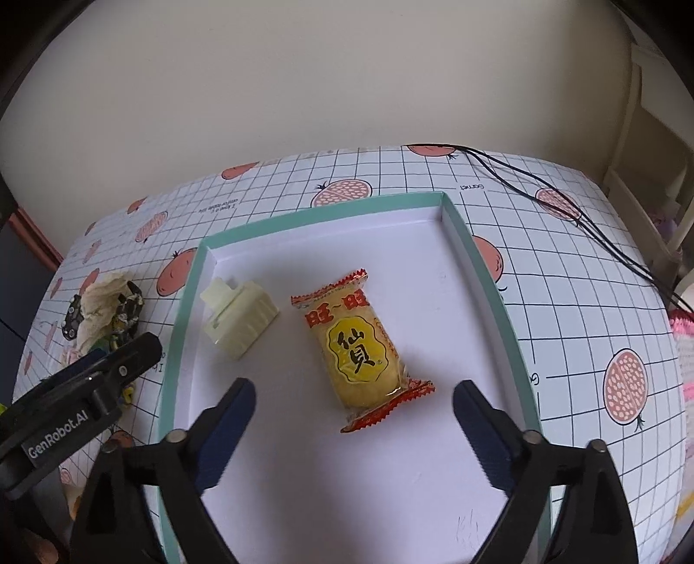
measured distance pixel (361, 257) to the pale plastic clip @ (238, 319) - 0.108 m
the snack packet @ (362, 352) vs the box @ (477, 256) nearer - the snack packet
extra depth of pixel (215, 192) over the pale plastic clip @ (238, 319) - 0.168 m
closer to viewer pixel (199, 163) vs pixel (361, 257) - pixel (361, 257)
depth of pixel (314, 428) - 0.151 m
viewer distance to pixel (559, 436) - 0.119 m
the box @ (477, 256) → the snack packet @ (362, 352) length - 0.104 m
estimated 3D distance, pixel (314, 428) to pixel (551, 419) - 0.156 m
